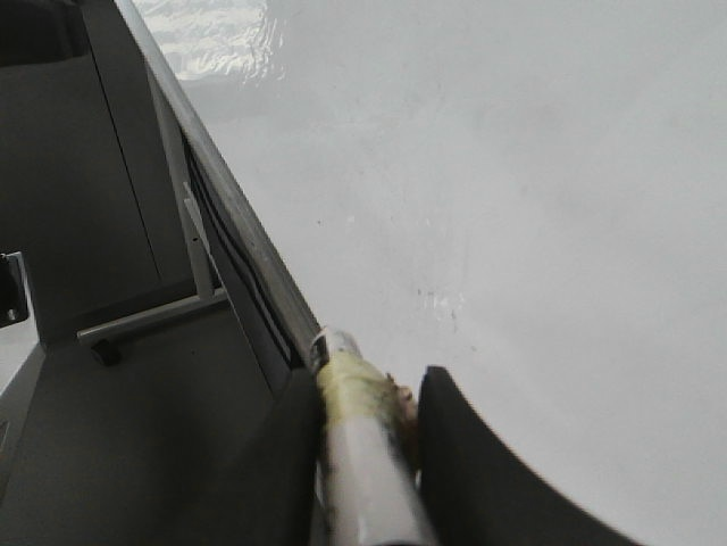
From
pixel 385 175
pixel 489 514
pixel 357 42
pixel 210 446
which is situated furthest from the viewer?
pixel 210 446

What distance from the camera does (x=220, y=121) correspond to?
474 mm

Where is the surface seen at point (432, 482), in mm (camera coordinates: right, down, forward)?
(9, 30, 76)

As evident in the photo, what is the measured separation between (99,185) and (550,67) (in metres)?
0.93

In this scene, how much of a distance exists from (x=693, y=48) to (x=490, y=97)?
4.03 inches

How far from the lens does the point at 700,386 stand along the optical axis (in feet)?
0.75

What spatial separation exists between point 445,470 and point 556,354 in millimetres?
198

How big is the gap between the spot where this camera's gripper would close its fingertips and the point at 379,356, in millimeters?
193

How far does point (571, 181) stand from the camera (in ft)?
0.93

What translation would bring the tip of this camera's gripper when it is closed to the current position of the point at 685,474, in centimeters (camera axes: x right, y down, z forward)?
(12.5, 5.3, 10.4)

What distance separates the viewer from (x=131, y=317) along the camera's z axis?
4.197ft

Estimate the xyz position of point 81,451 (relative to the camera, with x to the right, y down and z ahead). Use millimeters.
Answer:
(-579, 383, 1133)

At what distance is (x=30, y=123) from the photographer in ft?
2.94

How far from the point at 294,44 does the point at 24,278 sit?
1.011 feet

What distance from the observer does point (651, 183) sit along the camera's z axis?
0.863 feet

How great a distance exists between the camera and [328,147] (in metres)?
0.39

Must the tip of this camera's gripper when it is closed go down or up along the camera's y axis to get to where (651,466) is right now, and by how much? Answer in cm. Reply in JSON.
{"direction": "down", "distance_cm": 5.2}

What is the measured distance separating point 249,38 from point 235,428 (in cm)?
90.2

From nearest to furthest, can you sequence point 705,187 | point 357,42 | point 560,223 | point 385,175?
point 705,187
point 560,223
point 385,175
point 357,42

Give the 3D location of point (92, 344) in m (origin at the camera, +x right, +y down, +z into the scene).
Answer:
(-0.619, 0.187, 1.259)

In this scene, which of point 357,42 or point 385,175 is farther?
point 357,42

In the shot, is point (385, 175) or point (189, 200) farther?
point (189, 200)

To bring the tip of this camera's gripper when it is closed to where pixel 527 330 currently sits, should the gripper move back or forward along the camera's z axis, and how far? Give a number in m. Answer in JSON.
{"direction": "forward", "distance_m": 0.151}

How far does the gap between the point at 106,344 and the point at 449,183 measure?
3.809 feet

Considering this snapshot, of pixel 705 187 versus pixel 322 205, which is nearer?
pixel 705 187

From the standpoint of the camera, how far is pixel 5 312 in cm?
45.4

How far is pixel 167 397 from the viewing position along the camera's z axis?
1222 mm
